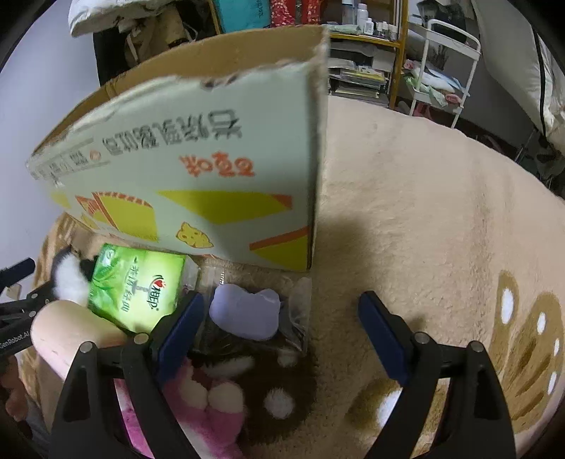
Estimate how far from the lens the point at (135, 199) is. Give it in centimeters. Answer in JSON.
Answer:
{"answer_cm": 8.8}
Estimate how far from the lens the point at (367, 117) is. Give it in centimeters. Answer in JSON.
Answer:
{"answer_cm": 21.3}
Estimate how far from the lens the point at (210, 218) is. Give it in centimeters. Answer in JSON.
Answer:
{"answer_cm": 9.2}
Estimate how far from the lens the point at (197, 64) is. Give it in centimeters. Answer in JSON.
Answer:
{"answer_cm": 14.1}
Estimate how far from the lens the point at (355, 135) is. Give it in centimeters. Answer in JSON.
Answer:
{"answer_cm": 19.5}
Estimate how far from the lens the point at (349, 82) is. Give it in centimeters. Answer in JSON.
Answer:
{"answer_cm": 66.9}
